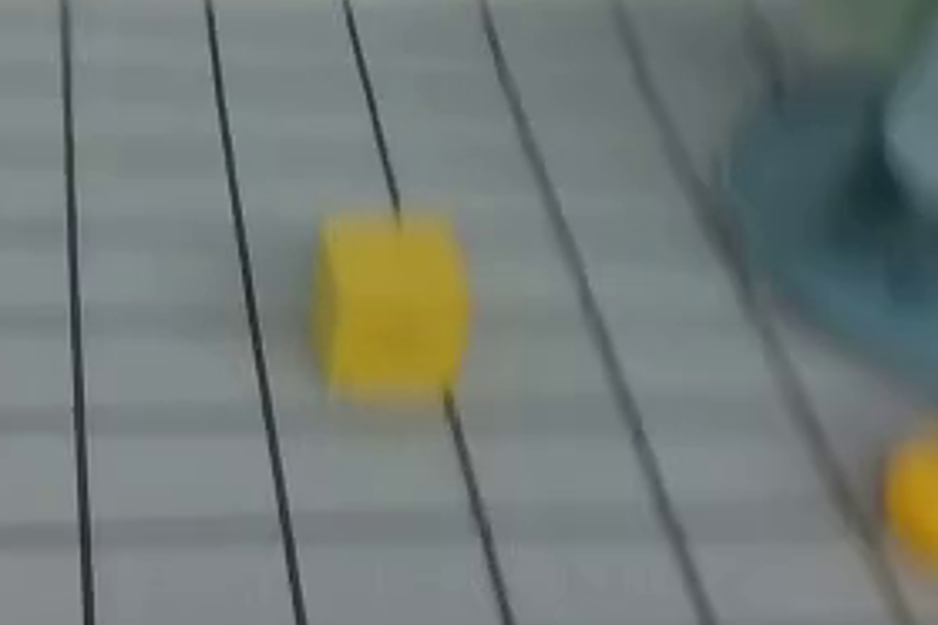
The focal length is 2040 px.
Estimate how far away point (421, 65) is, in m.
0.715
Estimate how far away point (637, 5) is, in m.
0.748
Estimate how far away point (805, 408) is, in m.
0.579
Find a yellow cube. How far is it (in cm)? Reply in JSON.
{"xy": [395, 300], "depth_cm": 52.7}
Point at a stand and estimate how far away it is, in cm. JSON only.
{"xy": [838, 253], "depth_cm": 63.3}
